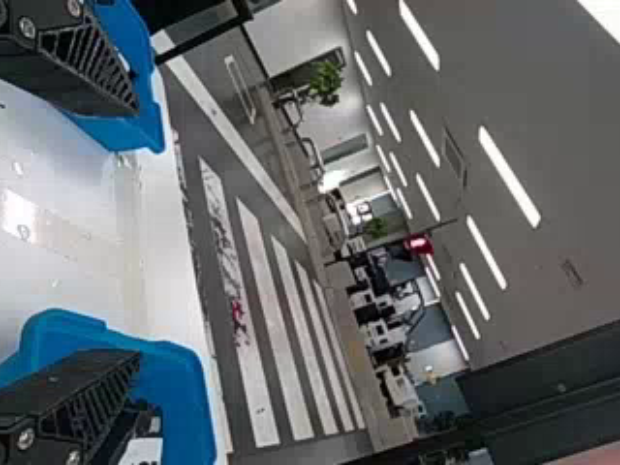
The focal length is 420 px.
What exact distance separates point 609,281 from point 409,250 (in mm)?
3923

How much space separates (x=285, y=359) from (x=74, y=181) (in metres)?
3.319

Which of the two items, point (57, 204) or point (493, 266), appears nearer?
point (57, 204)

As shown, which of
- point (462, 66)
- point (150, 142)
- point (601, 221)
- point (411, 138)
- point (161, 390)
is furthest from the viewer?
point (411, 138)

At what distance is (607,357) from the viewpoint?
4.836ft

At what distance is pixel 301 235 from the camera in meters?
7.077

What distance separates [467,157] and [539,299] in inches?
77.87

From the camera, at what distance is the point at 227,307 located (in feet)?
9.379

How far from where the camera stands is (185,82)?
3965 millimetres

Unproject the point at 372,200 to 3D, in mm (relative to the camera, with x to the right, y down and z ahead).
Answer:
(1180, -605, 8027)

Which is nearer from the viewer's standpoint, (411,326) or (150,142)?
(150,142)

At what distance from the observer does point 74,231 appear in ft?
1.577

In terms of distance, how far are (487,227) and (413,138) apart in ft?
6.875

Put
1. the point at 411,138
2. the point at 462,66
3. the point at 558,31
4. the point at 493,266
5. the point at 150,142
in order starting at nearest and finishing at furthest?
the point at 150,142, the point at 558,31, the point at 462,66, the point at 493,266, the point at 411,138

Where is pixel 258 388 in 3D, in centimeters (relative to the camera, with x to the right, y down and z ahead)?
(-34.9, 105.3, 282.6)

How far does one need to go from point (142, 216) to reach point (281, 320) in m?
3.457

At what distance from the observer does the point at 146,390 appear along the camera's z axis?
46.0 centimetres

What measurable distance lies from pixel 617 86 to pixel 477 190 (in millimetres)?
3328

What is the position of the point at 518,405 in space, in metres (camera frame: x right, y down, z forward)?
(0.711, 0.594, 1.462)

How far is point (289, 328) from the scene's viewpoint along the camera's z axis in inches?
162.94

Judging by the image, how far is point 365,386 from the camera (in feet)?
22.492

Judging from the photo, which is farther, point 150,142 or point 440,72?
point 440,72

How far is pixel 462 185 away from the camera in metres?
6.279
